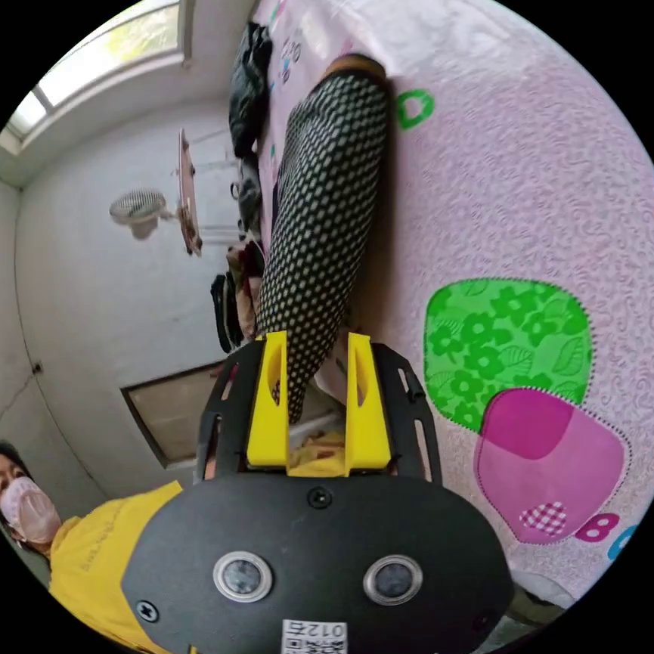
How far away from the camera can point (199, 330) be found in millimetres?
1547

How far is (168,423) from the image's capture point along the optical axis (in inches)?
61.37

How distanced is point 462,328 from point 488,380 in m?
0.049

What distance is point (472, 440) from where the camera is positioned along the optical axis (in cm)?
16.0

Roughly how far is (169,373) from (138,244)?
1.100 m

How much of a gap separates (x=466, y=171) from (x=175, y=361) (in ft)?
6.564

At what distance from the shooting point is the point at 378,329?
254 mm

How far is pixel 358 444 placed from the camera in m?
0.064

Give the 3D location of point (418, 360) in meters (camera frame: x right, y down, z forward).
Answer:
(0.091, 0.032, 0.201)

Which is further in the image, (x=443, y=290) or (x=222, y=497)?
(x=443, y=290)

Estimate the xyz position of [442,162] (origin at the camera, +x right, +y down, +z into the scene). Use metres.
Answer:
(0.092, -0.130, 0.125)

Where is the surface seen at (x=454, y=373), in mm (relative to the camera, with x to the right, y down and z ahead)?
(115, 41, 170)

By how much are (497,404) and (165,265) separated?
6.283 ft

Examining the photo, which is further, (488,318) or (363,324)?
(363,324)

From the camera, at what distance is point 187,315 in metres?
1.483

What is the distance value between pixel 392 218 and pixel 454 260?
8.0 cm

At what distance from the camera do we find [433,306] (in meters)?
0.176

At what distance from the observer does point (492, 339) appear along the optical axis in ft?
0.445

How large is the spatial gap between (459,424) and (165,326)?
74.85 inches

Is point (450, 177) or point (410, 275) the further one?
point (410, 275)

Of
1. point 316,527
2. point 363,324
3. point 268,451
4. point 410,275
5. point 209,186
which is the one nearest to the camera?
point 316,527

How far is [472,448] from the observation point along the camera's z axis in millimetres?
159

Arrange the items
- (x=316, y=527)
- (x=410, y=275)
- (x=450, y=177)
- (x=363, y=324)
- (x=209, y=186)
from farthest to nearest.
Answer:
(x=209, y=186) > (x=363, y=324) > (x=410, y=275) > (x=450, y=177) > (x=316, y=527)
